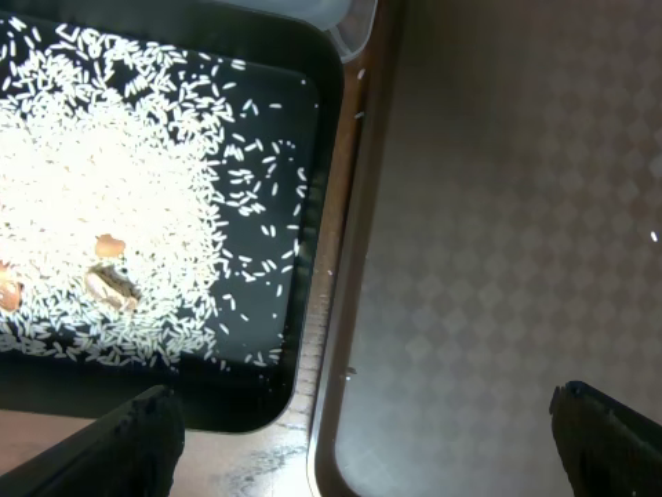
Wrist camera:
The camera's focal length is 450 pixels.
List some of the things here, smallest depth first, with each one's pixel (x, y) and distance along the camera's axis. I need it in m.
1. brown shell piece: [106, 246]; 0.228 m
2. brown shell piece: [104, 290]; 0.229 m

